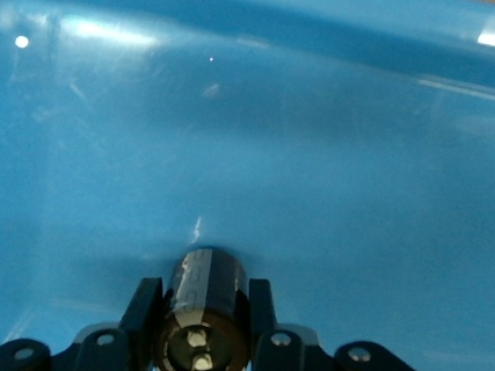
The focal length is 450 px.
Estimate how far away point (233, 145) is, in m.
0.165
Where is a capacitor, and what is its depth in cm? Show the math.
Position in the image: (201, 347)
Endpoints: (162, 320), (247, 320)
Size in pixels = 247 − 162 = 85 px
True size ≈ 2.6 cm
Depth = focal length × true size / size in pixels = 450 × 2.6 / 85 = 13.8 cm
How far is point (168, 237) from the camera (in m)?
0.173
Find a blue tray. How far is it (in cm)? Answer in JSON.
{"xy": [97, 97], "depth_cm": 16.2}
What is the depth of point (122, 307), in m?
0.179
